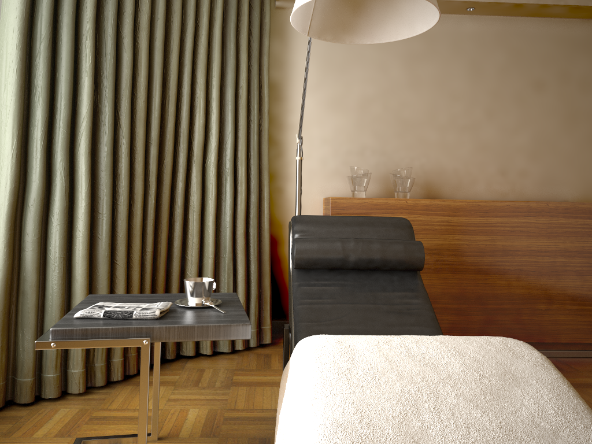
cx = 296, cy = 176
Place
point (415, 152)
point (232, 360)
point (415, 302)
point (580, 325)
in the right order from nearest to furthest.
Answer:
point (415, 302) < point (232, 360) < point (580, 325) < point (415, 152)

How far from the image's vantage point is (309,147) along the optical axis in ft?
11.1

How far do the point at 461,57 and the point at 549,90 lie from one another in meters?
0.65

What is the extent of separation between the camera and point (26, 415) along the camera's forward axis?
2.00 metres

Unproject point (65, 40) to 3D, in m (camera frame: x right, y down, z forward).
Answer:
(-1.01, -0.59, 2.23)

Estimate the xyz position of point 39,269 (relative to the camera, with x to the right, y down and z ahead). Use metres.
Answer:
(-1.08, 0.39, 2.14)

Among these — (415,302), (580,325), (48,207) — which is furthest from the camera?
(580,325)

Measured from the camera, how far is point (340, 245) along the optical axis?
7.09ft

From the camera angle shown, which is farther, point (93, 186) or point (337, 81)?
point (337, 81)

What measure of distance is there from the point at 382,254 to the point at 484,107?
178cm

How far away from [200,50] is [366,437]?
2.32 meters

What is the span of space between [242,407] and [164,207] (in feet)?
3.49

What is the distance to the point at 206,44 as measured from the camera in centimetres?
284

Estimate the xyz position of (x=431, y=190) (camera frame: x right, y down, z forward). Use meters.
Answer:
(0.90, 0.10, 3.41)

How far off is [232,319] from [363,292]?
0.81m

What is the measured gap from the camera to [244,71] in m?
3.03

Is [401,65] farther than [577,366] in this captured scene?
Yes

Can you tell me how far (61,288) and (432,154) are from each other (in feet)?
7.77

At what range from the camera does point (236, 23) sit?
2993mm

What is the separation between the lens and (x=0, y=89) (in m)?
2.09

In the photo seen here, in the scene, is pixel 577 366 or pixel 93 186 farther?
pixel 577 366

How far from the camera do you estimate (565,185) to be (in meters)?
3.45

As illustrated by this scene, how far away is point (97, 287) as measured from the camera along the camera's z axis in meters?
2.31
